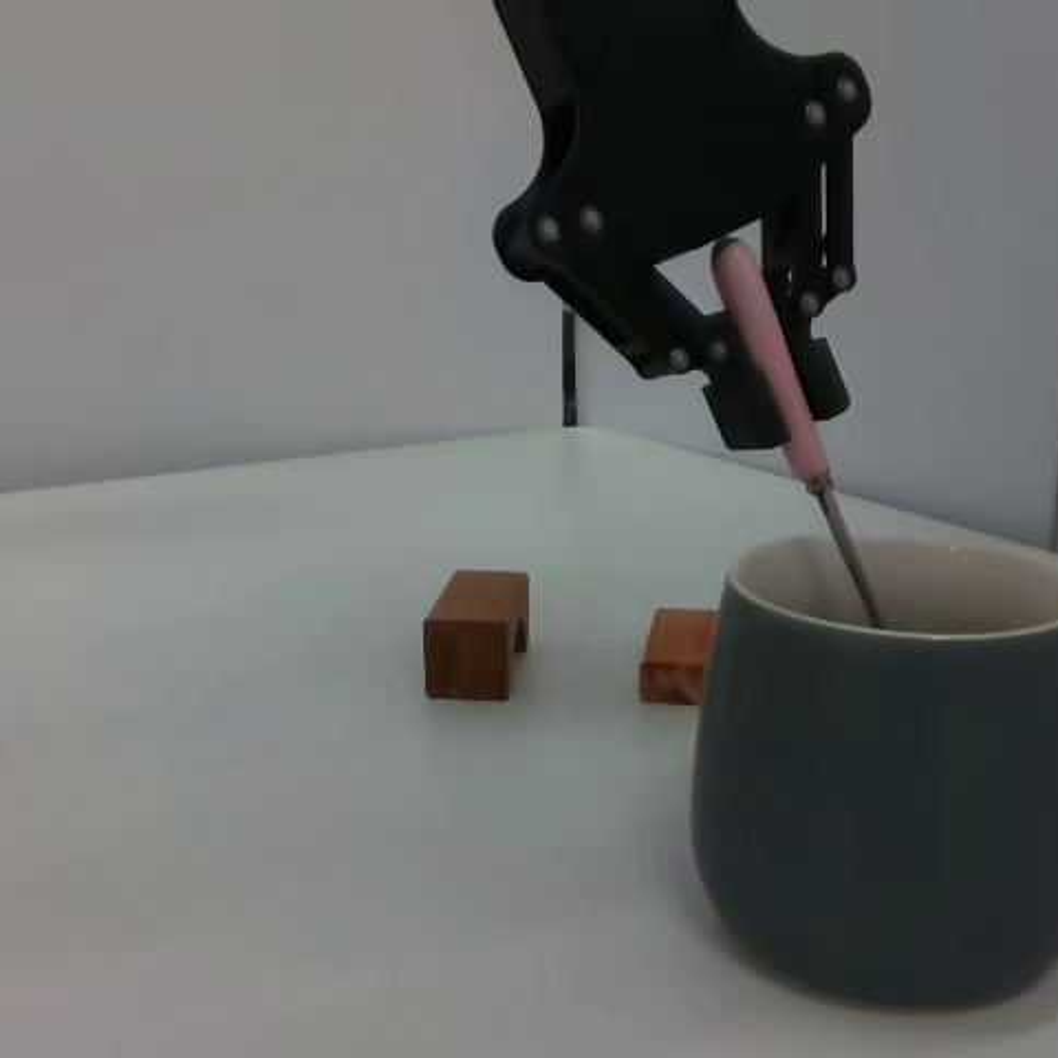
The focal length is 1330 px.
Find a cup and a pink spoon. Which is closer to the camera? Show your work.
Cup: at (904, 832), depth: about 27.1 cm
Pink spoon: at (743, 292), depth: about 30.8 cm
Depths: 27.1 < 30.8
Answer: cup
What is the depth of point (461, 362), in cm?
89.7
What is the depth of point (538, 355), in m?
0.920
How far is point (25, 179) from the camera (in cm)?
75.5
